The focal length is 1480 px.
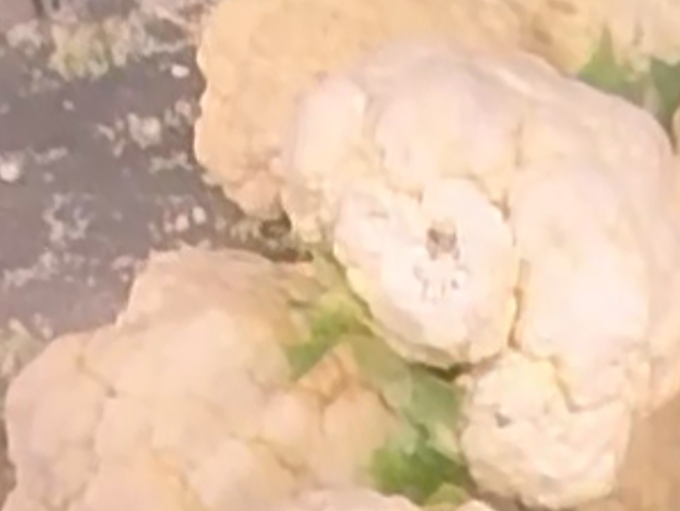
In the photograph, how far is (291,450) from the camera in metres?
0.506

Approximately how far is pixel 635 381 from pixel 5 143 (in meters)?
0.477

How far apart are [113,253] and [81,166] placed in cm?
7.7

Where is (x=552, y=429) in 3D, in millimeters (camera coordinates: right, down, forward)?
(66, 54, 458)

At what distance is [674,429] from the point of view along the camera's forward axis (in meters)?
0.548

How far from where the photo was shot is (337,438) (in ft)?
1.677

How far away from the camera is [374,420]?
511 millimetres

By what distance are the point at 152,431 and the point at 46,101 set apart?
403 millimetres

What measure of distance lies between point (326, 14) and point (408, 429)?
11.01 inches

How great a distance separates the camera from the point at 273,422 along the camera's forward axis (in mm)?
507

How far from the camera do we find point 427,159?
0.454m

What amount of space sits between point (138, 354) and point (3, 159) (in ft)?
1.091

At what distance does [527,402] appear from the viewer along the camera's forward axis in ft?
1.492

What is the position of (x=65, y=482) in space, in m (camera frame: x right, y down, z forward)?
(-0.092, 0.077, 0.523)

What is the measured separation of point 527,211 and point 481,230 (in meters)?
0.015

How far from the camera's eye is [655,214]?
46.4 centimetres

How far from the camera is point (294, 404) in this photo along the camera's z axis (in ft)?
1.670

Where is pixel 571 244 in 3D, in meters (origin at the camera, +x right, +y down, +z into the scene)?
(0.071, -0.003, 0.450)
